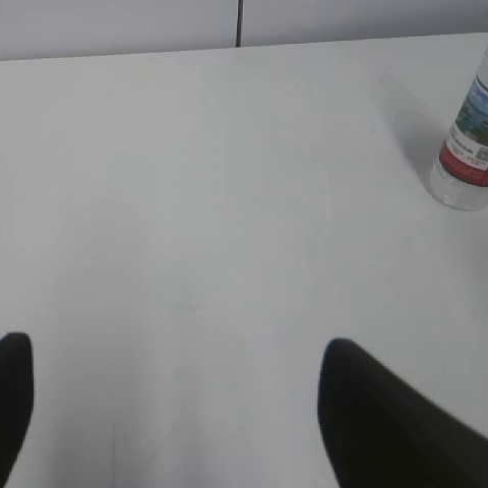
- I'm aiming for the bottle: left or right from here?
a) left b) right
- b
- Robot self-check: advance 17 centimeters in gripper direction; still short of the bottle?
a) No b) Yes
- b
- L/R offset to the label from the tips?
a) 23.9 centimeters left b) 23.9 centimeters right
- b
